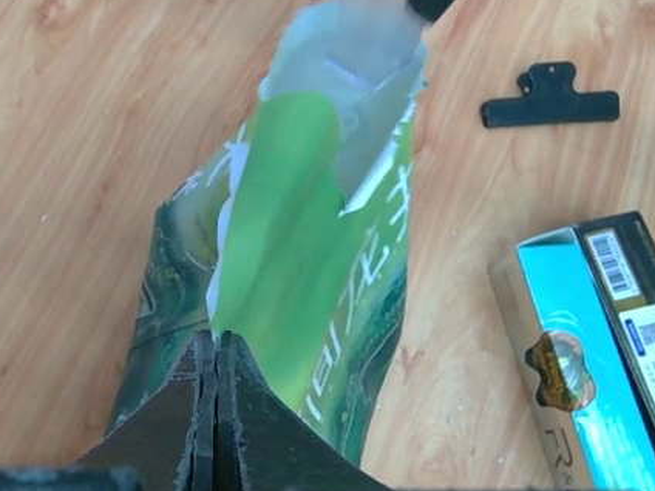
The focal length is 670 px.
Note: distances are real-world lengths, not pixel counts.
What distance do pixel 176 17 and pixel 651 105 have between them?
0.37 meters

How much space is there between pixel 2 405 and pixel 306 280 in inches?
12.32

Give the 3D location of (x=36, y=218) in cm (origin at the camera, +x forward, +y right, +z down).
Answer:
(44.5, -20.5, -1.9)

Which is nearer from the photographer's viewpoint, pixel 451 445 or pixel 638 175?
pixel 451 445

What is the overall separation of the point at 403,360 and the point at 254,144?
310 mm

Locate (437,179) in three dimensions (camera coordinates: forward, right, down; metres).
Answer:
(0.502, 0.077, -0.047)

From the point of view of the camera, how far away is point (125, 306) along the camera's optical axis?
43.5 centimetres

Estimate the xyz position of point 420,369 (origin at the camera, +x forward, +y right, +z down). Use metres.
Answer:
(0.453, 0.060, 0.082)

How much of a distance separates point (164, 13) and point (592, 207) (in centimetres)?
35.1

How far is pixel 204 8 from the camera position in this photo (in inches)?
20.56

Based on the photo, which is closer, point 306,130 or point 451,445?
point 306,130

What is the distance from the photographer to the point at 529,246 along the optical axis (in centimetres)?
44.3

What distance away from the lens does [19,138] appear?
0.46 metres

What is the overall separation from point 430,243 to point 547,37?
202 millimetres

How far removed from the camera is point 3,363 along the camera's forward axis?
410 millimetres

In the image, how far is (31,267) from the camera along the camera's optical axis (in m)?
0.43

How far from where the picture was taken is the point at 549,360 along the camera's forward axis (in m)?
0.43

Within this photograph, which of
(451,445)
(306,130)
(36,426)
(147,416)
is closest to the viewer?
(147,416)

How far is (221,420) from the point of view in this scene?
0.305 feet

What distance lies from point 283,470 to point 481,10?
0.54 metres

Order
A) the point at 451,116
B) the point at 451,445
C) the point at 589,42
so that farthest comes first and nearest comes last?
the point at 589,42, the point at 451,116, the point at 451,445

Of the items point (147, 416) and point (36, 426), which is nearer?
point (147, 416)

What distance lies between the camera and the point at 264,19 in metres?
0.53
